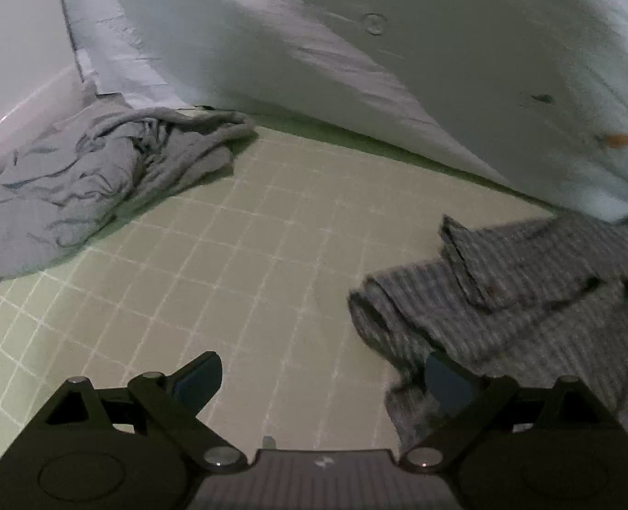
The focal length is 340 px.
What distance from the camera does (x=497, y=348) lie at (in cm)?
23.9

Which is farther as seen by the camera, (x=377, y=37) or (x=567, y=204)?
(x=567, y=204)

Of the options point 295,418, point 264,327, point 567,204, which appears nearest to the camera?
point 295,418

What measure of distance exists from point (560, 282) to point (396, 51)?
11.84 inches

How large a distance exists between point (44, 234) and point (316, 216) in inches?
11.68

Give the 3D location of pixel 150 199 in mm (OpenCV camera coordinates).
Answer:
(-178, -62, 337)

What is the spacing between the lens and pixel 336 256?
320 millimetres

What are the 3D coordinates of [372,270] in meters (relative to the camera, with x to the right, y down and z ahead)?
(0.054, 0.014, 0.313)

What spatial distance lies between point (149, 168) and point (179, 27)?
218 mm

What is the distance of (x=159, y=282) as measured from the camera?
28.6cm

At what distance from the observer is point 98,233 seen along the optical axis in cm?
31.6

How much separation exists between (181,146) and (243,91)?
13.5 centimetres

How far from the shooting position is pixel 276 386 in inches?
9.34

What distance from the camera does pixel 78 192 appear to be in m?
0.291

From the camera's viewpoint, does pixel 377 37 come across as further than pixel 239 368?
Yes

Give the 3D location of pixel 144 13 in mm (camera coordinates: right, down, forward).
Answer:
(-252, -361, 364)

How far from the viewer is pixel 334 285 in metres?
0.299

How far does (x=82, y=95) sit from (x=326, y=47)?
48.4cm

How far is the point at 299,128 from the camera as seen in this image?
464 mm

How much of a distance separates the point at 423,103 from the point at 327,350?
30.5cm

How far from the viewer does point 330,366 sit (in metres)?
0.251

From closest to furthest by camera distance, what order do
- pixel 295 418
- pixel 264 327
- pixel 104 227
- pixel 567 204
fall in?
1. pixel 295 418
2. pixel 264 327
3. pixel 104 227
4. pixel 567 204
